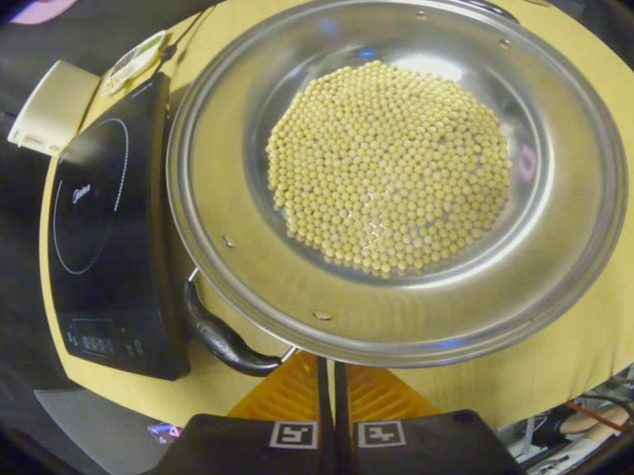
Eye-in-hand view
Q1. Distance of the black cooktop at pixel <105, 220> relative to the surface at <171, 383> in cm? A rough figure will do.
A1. 21 centimeters

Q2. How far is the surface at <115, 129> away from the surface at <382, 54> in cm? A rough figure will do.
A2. 30 centimeters

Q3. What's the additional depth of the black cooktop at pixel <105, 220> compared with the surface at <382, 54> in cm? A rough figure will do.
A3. 5 centimeters

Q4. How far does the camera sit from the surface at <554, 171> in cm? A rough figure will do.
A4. 12 centimeters

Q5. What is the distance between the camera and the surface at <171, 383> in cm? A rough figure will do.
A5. 23 centimeters

